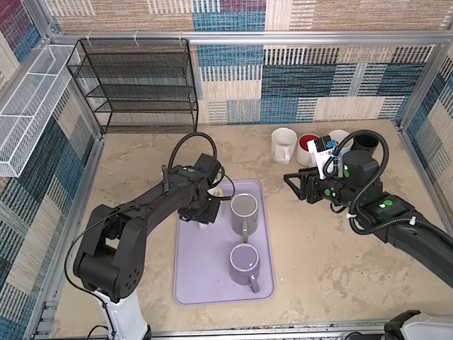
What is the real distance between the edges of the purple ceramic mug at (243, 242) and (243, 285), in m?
0.107
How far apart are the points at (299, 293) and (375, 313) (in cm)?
19.7
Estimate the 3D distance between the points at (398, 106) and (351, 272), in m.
0.689
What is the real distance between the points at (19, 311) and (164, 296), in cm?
37.1
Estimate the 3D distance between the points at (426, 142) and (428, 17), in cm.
41.9
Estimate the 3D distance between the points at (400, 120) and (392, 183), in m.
0.321
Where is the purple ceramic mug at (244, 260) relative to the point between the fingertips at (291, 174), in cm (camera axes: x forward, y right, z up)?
0.4, -11.9, -21.9
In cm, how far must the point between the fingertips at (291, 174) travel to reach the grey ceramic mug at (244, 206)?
16.9
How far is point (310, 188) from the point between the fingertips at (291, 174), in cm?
10.5
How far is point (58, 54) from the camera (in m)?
0.947
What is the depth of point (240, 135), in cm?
120.4
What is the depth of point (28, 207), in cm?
86.0
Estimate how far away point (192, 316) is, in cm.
81.0
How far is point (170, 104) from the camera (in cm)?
119.6
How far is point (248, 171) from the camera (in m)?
1.094
